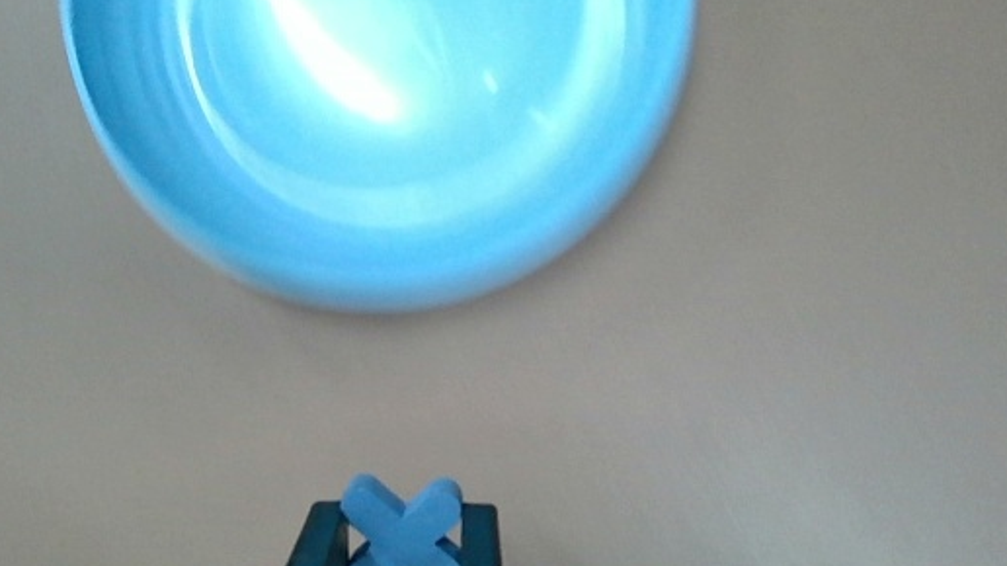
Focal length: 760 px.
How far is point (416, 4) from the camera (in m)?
0.25
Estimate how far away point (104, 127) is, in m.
0.23
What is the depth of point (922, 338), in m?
0.25
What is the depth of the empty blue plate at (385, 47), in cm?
23.6
